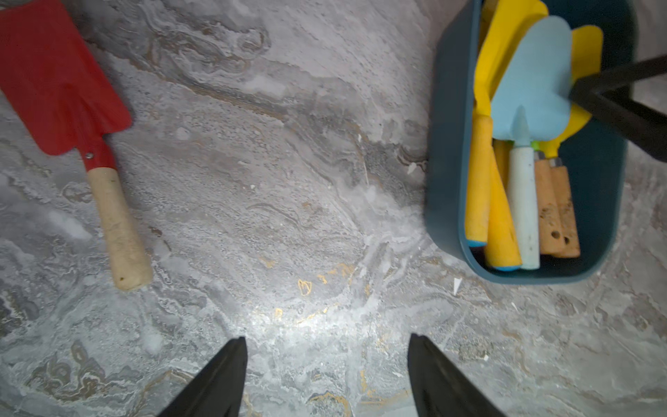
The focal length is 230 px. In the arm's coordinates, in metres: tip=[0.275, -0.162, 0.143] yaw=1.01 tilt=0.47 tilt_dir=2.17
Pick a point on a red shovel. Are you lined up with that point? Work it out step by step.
Red shovel: at (61, 82)
Where the gripper would land: (300, 263)
Error right in the picture ≈ -0.180 m
Error up in the picture ≈ 0.140 m
Picture right, in the arm's axes = (cos(yaw), sin(yaw)) = (cos(1.01), sin(1.01)) = (0.532, 0.847)
Picture up, in the arm's axes = (-sin(yaw), cos(yaw)) = (-0.847, 0.532)
Move = error right × picture right + error up × picture up = -0.180 × (0.532, 0.847) + 0.140 × (-0.847, 0.532) = (-0.214, -0.078) m
Target = tip + move = (0.275, -0.162) + (-0.214, -0.078) = (0.061, -0.240) m
Length of the move = √((-0.214)² + (-0.078)²) = 0.228 m
Lined up (within 0.02 m)? 0.228 ≥ 0.02, so no
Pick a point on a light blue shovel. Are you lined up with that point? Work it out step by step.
Light blue shovel: at (534, 82)
Where the gripper would land: (300, 263)
Error right in the picture ≈ 0.190 m
Error up in the picture ≈ 0.147 m
Picture right, in the arm's axes = (cos(yaw), sin(yaw)) = (cos(1.01), sin(1.01)) = (0.532, 0.847)
Picture up, in the arm's axes = (-sin(yaw), cos(yaw)) = (-0.847, 0.532)
Move = error right × picture right + error up × picture up = 0.190 × (0.532, 0.847) + 0.147 × (-0.847, 0.532) = (-0.023, 0.239) m
Target = tip + move = (0.275, -0.162) + (-0.023, 0.239) = (0.252, 0.077) m
Length of the move = √((-0.023)² + 0.239²) = 0.240 m
Lined up (within 0.02 m)? 0.240 ≥ 0.02, so no
